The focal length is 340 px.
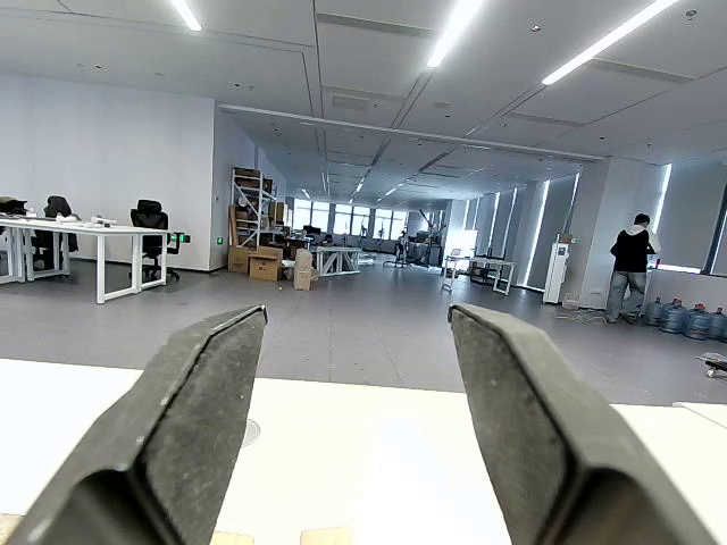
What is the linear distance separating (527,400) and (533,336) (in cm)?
1.5

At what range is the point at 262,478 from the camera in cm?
30.0

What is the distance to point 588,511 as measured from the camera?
51 mm

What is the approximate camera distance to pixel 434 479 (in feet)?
1.049

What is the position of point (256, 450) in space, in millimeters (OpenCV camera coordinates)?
(-99, 150, 333)

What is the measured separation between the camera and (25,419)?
1.107ft

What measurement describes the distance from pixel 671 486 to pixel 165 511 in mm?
75

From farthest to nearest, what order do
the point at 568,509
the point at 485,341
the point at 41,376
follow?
the point at 41,376, the point at 485,341, the point at 568,509

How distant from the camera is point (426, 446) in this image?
366 millimetres

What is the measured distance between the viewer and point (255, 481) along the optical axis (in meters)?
0.294

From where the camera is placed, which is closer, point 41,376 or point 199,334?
point 199,334

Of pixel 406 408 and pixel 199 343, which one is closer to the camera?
pixel 199 343

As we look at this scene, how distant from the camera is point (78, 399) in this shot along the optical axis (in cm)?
38.4

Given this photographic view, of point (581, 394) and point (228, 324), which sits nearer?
point (581, 394)

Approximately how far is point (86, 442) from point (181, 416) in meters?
0.013

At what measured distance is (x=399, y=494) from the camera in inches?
11.74

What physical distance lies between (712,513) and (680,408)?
10.79 inches

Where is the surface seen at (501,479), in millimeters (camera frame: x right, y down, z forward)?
(29, 38, 71)

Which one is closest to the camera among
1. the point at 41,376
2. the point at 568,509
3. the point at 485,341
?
the point at 568,509

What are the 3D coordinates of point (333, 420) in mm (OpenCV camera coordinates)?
(-30, 144, 394)

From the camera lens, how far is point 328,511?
273 millimetres

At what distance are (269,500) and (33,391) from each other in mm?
320

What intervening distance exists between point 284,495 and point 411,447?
14.0 cm
